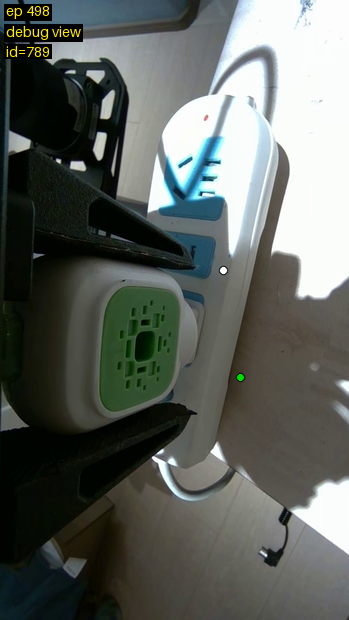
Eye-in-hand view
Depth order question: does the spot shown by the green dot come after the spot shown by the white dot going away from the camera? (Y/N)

Y

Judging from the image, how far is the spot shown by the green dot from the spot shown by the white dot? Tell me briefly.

About 0.066 m.

